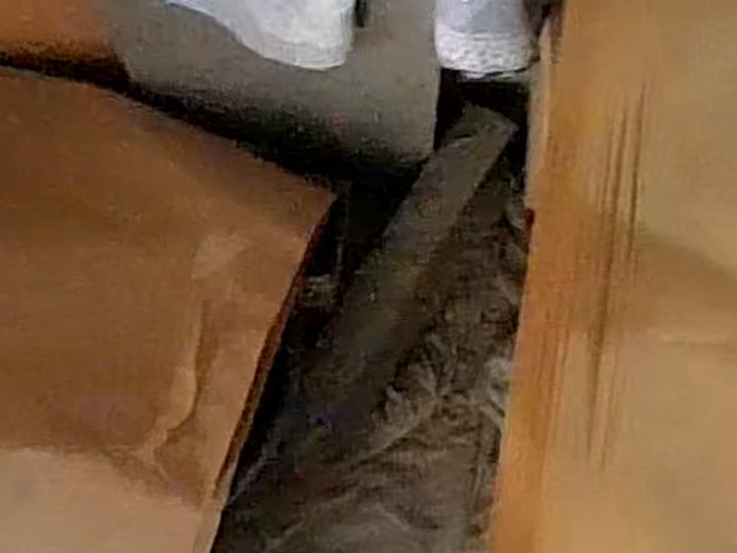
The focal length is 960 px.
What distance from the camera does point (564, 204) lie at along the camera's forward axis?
0.609m

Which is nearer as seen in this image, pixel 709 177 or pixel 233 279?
pixel 709 177

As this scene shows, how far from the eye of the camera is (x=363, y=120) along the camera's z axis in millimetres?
1048

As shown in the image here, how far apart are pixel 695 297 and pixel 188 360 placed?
1.829ft

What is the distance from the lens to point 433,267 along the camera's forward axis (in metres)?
1.150

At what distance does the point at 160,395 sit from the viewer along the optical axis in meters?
0.982

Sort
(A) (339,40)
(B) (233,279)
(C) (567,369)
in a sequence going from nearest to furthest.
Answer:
(C) (567,369) → (A) (339,40) → (B) (233,279)

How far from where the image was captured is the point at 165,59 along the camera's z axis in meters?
1.028

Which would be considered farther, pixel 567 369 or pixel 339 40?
pixel 339 40

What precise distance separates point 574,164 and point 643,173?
0.045 metres

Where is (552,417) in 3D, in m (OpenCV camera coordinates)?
(0.113, 0.084, 0.579)

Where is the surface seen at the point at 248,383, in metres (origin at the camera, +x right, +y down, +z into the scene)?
(-0.114, 0.103, 0.983)

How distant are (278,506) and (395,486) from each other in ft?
0.464

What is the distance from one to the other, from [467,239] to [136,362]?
40.1 centimetres

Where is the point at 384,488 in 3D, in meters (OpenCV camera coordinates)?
(0.026, 0.255, 1.196)

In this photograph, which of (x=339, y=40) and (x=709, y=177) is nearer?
(x=709, y=177)

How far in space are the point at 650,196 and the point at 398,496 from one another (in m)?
0.698

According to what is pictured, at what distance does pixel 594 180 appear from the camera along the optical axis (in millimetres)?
604

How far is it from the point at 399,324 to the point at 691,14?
619mm

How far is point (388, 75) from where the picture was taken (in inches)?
39.74

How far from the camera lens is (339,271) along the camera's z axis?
113.2 centimetres

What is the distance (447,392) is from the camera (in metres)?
1.191

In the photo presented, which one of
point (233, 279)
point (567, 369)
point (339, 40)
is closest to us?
point (567, 369)
